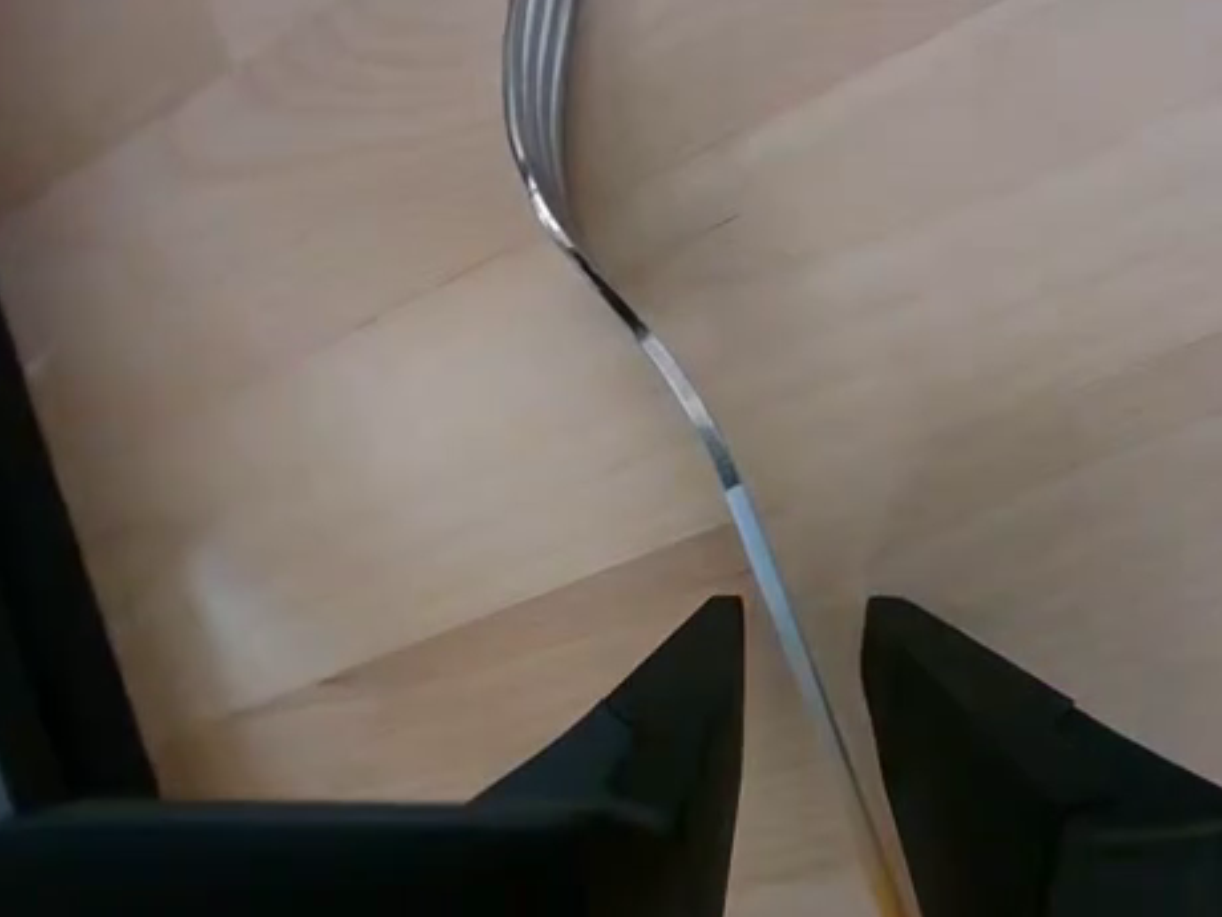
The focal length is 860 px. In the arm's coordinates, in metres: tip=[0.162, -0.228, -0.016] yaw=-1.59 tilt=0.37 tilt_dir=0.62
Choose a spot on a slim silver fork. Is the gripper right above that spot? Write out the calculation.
Slim silver fork: pixel (641, 338)
Spot straight below the gripper: (807, 623)
Error right in the picture ~ -0.022 m
Error up in the picture ~ 0.038 m
Picture right, in the arm's axes = (cos(yaw), sin(yaw)) = (cos(-1.59), sin(-1.59)) = (-0.019, -1.000)
Picture up, in the arm's axes = (-sin(yaw), cos(yaw)) = (1.000, -0.019)
Move = error right * picture right + error up * picture up = -0.022 * (-0.019, -1.000) + 0.038 * (1.000, -0.019) = (0.038, 0.021) m
Goal = tip + move = (0.162, -0.228) + (0.038, 0.021) = (0.200, -0.207) m
Distance to move = sqrt(0.038**2 + 0.021**2) = 0.043 m
Lined up (within 0.02 m)? 0.043 >= 0.02, so no
